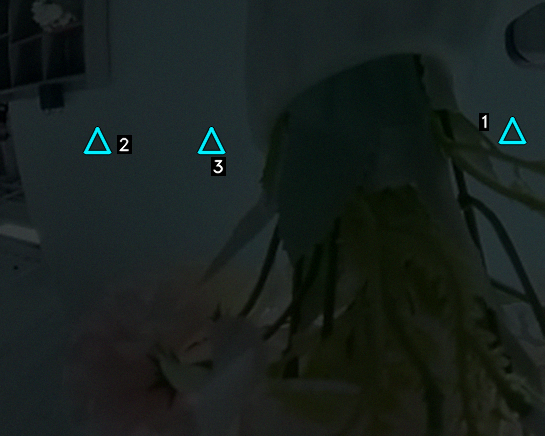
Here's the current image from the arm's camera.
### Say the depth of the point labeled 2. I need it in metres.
1.48 m.

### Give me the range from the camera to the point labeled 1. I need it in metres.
0.94 m.

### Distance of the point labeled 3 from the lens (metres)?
1.28 m.

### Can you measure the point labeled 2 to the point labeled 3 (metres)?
0.63 m.

